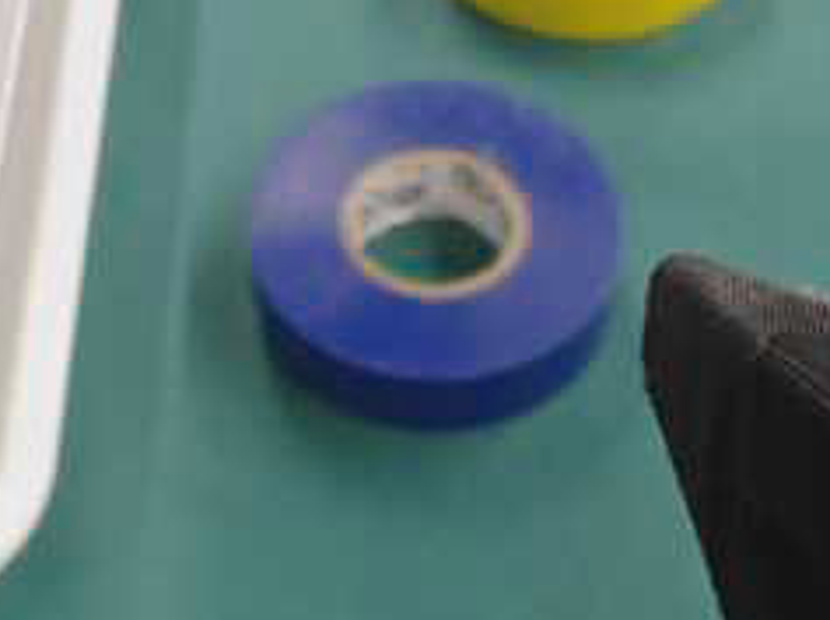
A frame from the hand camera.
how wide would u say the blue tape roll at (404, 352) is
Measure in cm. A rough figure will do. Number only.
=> 7
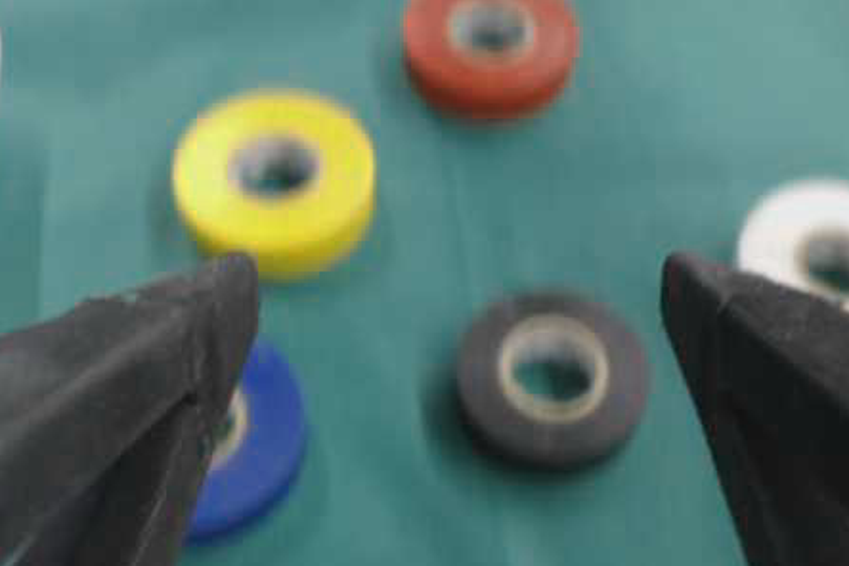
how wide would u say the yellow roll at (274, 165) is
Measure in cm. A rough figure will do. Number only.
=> 7
